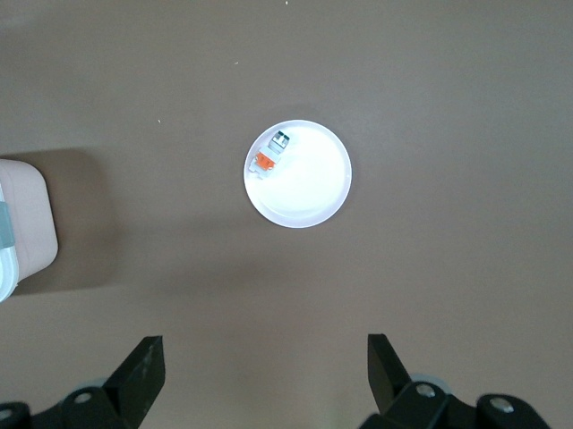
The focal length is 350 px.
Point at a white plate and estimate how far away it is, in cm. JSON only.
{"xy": [305, 189], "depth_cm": 61.0}
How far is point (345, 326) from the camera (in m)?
0.644
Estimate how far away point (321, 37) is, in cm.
57.9
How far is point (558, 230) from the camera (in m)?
0.613
